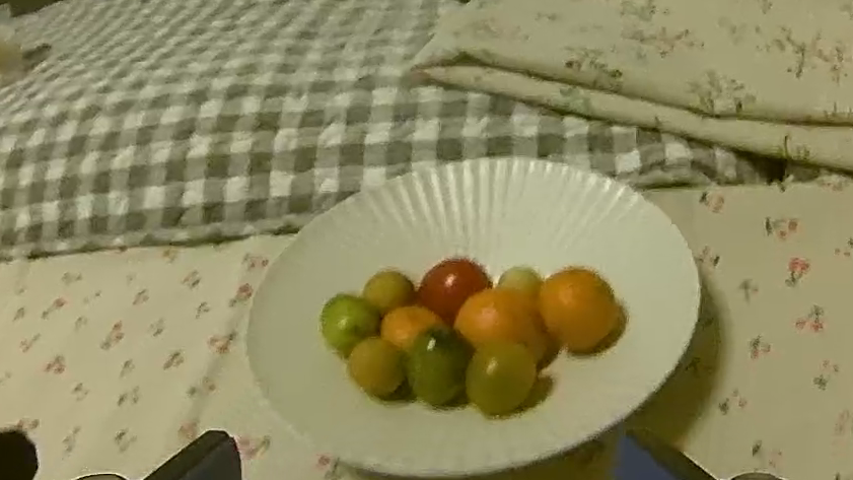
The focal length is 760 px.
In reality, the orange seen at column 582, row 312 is 3.3 cm wide.
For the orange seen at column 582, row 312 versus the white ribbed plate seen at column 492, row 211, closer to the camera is the orange.
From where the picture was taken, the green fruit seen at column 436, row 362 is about 32.1 cm away.
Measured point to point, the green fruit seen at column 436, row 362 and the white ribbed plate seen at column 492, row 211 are 12.4 cm apart.
